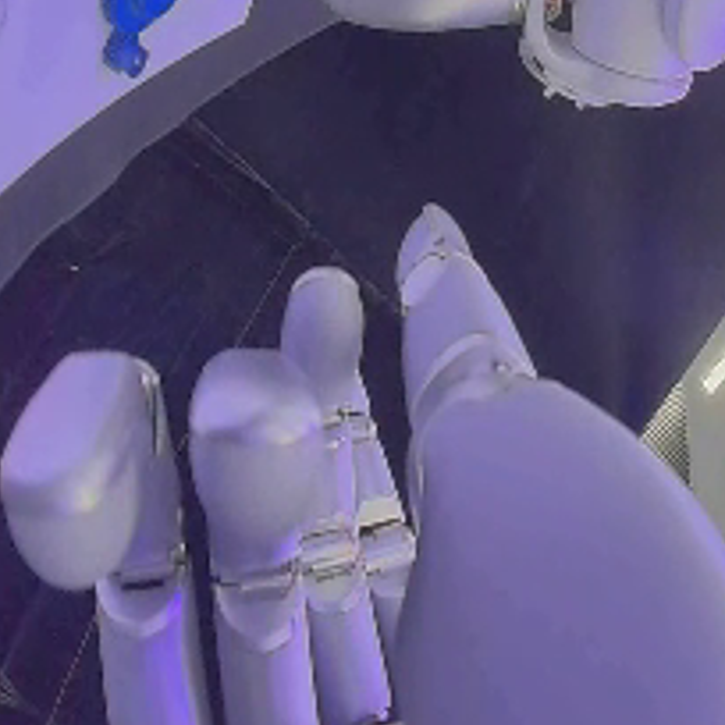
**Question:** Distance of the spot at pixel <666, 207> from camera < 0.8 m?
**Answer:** no

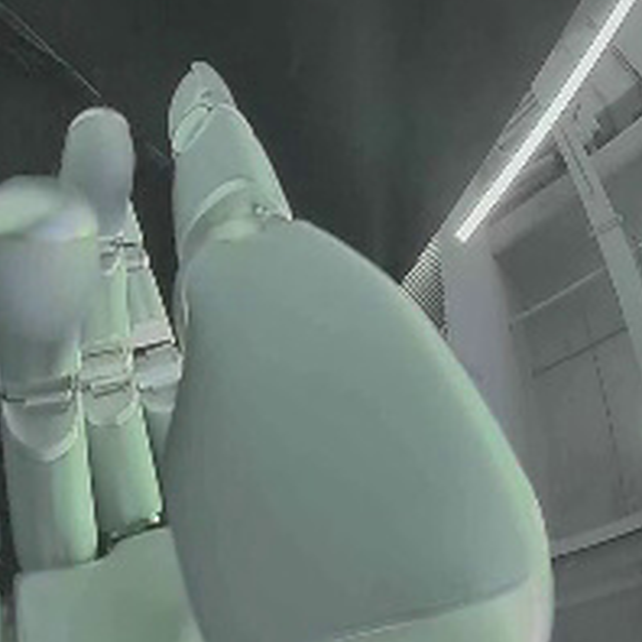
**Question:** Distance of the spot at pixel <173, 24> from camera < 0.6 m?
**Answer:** no

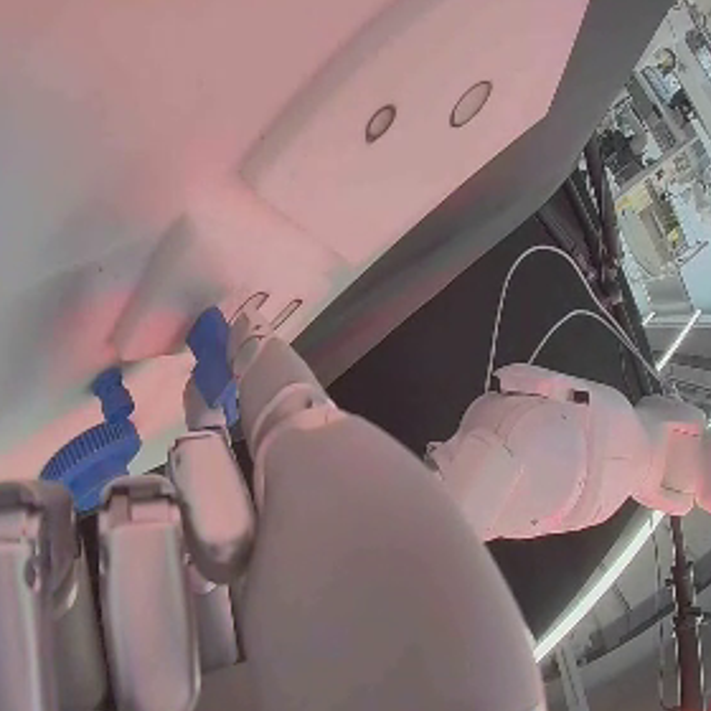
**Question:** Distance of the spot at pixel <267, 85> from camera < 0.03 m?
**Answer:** no

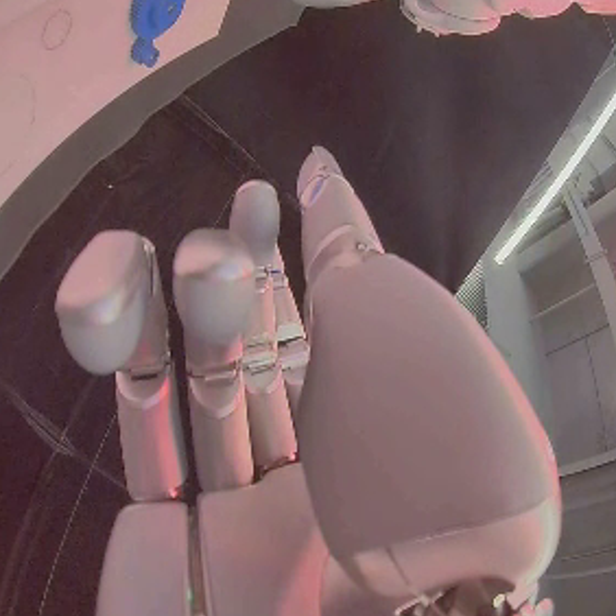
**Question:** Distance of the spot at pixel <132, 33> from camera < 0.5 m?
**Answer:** yes

